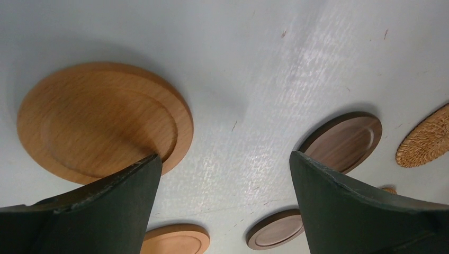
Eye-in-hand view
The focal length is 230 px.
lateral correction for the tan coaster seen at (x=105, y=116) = left
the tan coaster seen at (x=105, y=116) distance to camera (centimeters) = 12.0
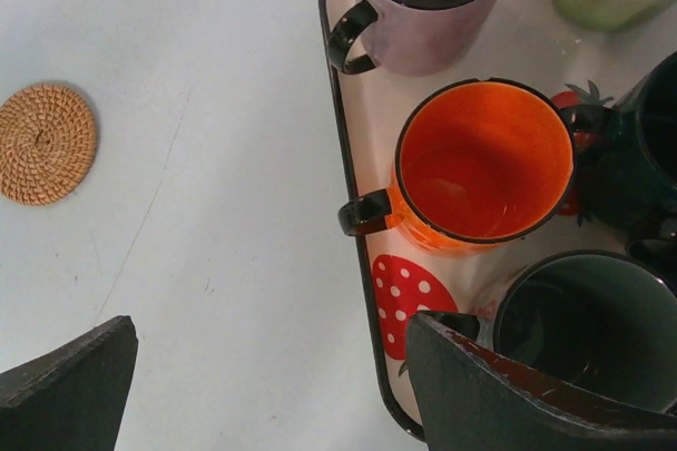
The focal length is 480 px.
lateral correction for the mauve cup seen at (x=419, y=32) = right
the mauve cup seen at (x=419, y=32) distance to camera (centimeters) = 27.9
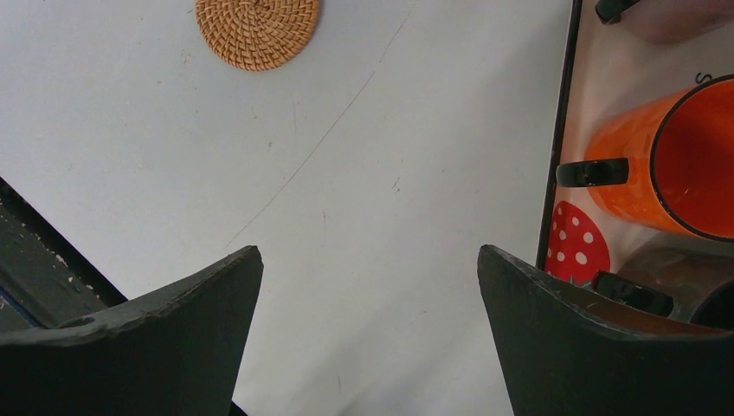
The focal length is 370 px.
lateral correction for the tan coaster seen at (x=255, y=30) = left
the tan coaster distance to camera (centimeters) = 29.2
